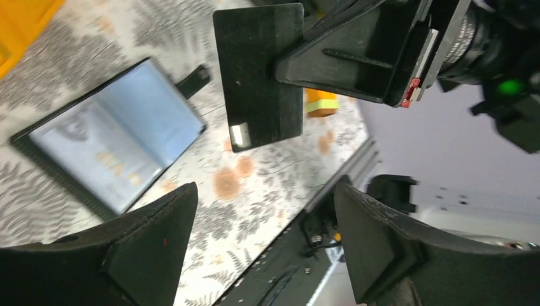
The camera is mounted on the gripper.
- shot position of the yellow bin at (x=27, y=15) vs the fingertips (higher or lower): higher
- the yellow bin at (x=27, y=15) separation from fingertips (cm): 21.9
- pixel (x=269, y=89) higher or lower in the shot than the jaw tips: higher
